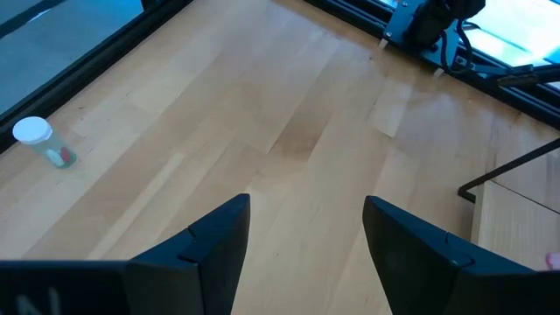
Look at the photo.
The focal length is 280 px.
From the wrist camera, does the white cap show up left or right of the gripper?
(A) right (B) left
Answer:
B
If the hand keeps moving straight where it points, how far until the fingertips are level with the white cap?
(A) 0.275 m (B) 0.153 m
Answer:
B
